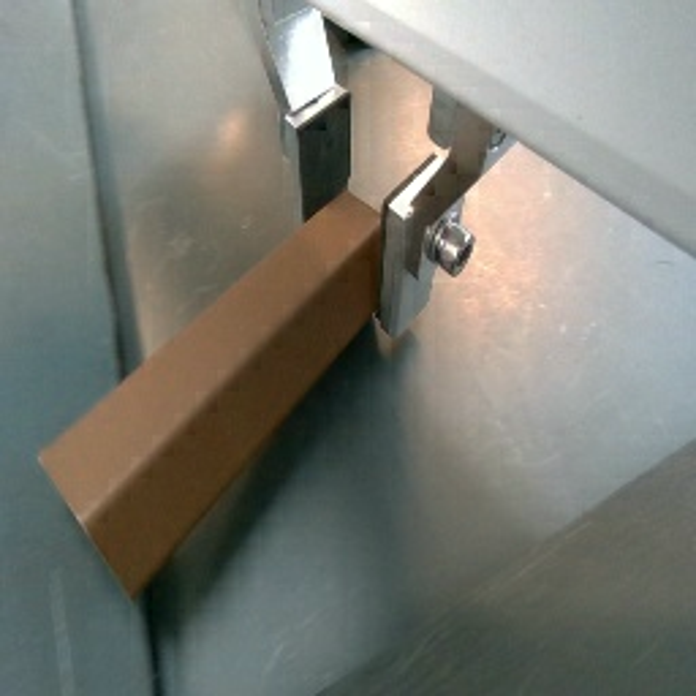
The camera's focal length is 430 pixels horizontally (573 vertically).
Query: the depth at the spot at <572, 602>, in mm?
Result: 90 millimetres.
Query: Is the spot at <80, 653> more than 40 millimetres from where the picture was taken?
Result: yep
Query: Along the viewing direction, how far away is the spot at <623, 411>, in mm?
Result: Estimated at 132 millimetres.
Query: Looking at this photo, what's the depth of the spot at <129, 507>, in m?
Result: About 0.097 metres.
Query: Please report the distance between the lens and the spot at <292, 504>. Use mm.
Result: 126 millimetres or so.
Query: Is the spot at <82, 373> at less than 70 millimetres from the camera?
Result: nope
